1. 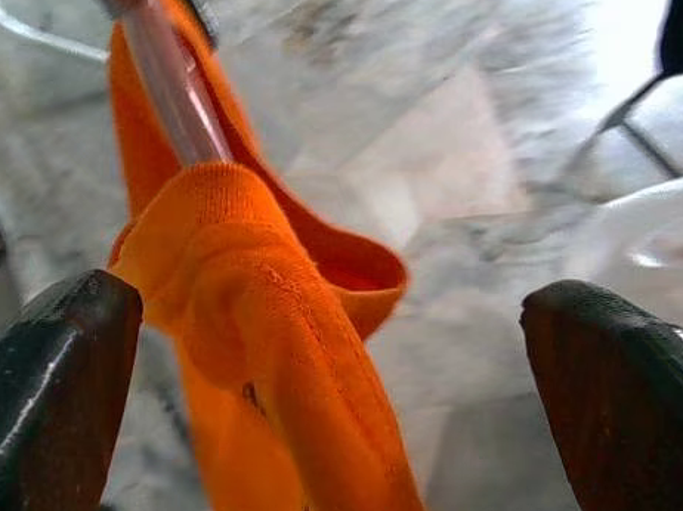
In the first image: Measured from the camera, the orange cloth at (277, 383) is 97 mm away.
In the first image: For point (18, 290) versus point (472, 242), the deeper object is point (472, 242).
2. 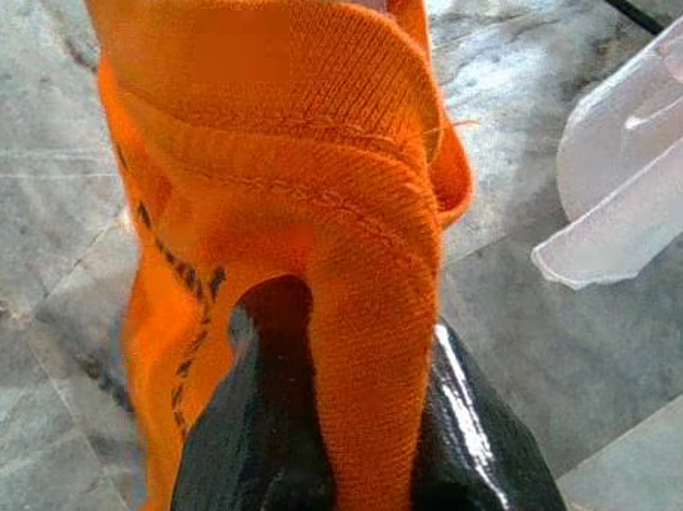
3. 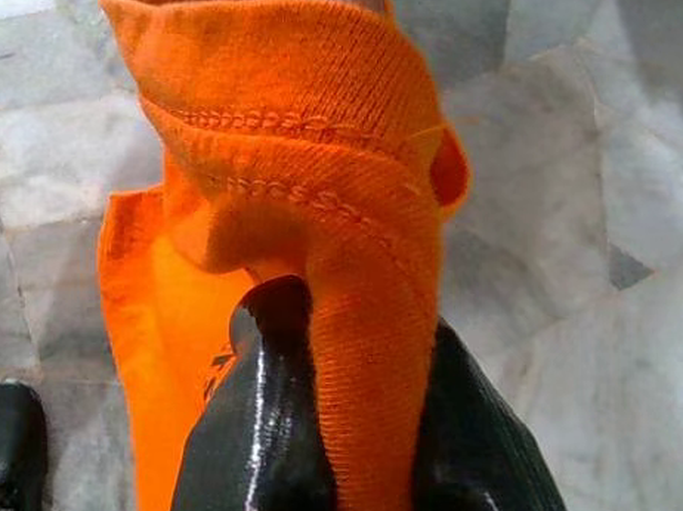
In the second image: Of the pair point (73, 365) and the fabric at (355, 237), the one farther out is point (73, 365).
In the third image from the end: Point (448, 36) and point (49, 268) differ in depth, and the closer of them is point (49, 268).
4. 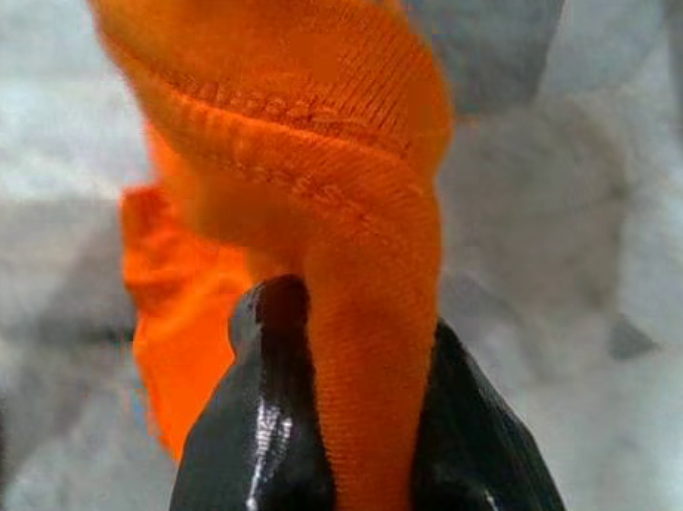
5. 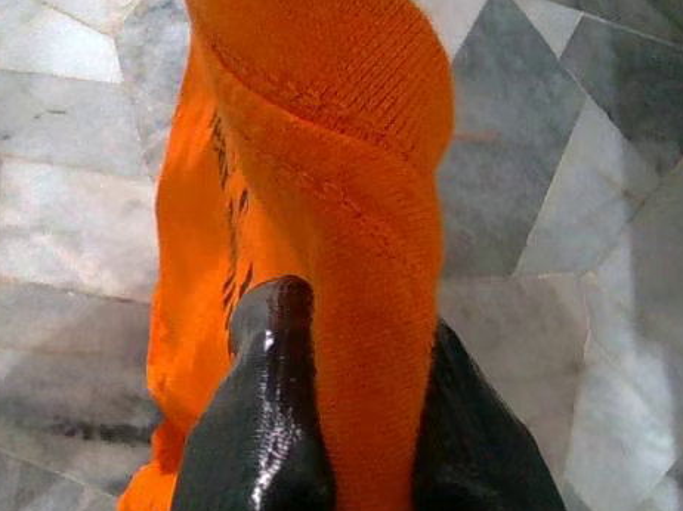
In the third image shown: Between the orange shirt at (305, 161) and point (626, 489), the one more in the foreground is the orange shirt at (305, 161).
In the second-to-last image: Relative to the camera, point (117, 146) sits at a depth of 678 mm.
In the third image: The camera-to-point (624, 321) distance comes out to 758 mm.
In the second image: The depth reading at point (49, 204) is 719 mm.
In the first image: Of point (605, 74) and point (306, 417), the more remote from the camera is point (605, 74).
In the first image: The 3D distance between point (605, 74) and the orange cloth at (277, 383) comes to 1336 mm.
